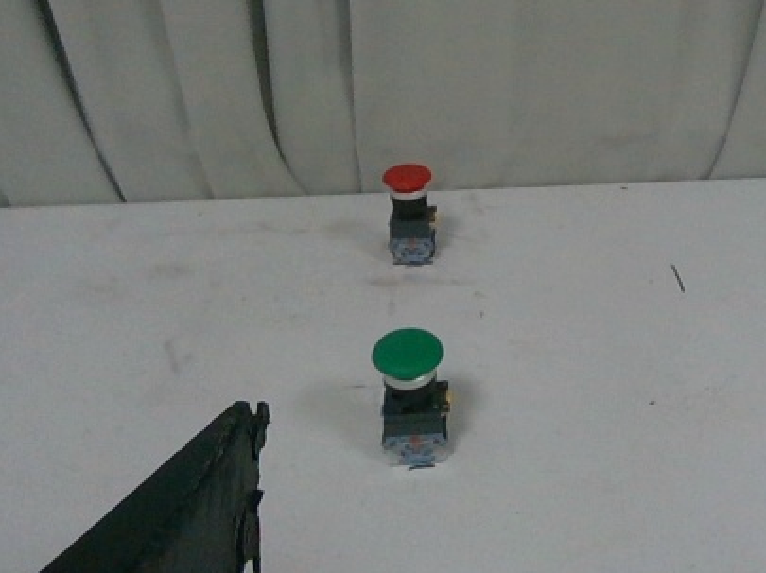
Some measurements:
<question>After going 19 centimeters forward, am I still short of the green-capped switch located at 411,399? Return JSON.</question>
<answer>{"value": true}</answer>
<question>Side offset from my fingertips to the green-capped switch located at 411,399? I need it in centimetres. Return JSON. Count left as positive.</question>
<answer>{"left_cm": 4.7}</answer>
